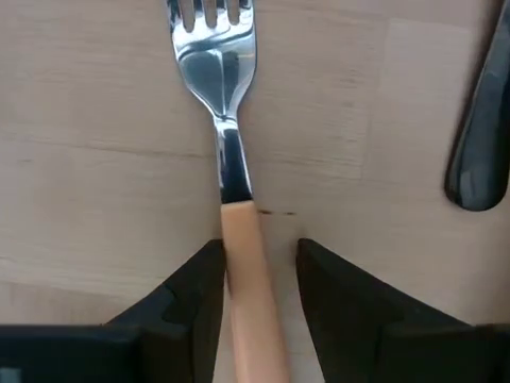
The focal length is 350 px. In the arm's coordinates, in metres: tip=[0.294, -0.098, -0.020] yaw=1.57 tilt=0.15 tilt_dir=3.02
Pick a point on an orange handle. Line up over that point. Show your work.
Orange handle: pixel (248, 287)
Where the gripper would land: (255, 255)
Offset right in the image ≈ -0.004 m
Offset up in the image ≈ -0.004 m
Image right, in the arm's axes = (cos(yaw), sin(yaw)) = (cos(1.57), sin(1.57)) = (0.001, 1.000)
Image up, in the arm's axes = (-sin(yaw), cos(yaw)) = (-1.000, 0.001)
Move = offset right × image right + offset up × image up = -0.004 × (0.001, 1.000) + (-0.004) × (-1.000, 0.001) = (0.004, -0.004) m
New position = tip + move = (0.294, -0.098) + (0.004, -0.004) = (0.298, -0.102) m
Distance to move = √(0.004² + (-0.004)²) = 0.006 m
Already lined up (within 0.02 m)? 0.006 < 0.02, so yes
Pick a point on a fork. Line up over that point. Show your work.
Fork: pixel (223, 117)
Where the gripper would land: (255, 255)
Offset right in the image ≈ -0.010 m
Offset up in the image ≈ 0.043 m
Image right, in the arm's axes = (cos(yaw), sin(yaw)) = (cos(1.57), sin(1.57)) = (0.001, 1.000)
Image up, in the arm's axes = (-sin(yaw), cos(yaw)) = (-1.000, 0.001)
Move = offset right × image right + offset up × image up = -0.010 × (0.001, 1.000) + 0.043 × (-1.000, 0.001) = (-0.043, -0.010) m
New position = tip + move = (0.294, -0.098) + (-0.043, -0.010) = (0.251, -0.108) m
Distance to move = √((-0.043)² + (-0.010)²) = 0.044 m
Already lined up (within 0.02 m)? 0.044 ≥ 0.02, so no
